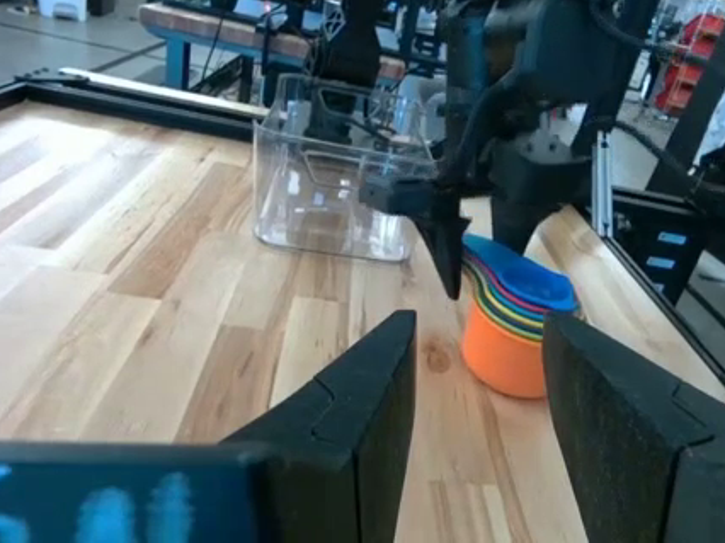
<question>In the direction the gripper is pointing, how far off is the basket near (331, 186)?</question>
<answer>0.371 m.</answer>
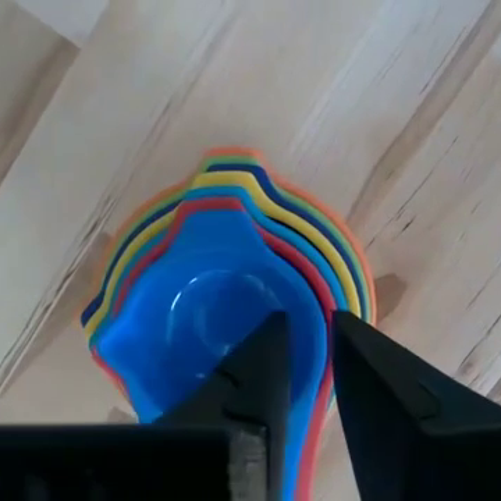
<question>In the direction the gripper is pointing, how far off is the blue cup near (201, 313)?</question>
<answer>0.012 m.</answer>
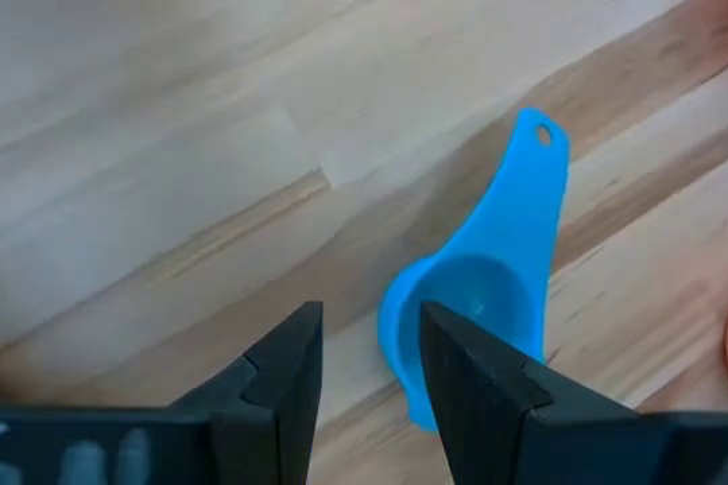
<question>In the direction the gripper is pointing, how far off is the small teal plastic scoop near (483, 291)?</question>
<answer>0.070 m.</answer>
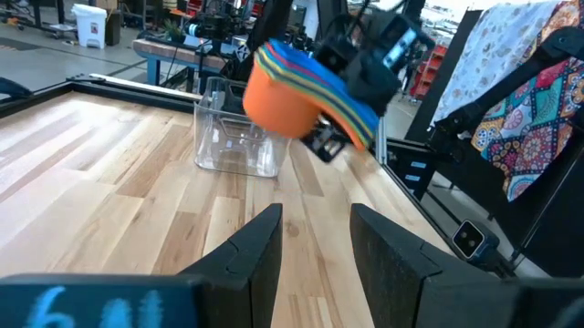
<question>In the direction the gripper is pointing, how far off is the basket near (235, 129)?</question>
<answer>0.370 m.</answer>
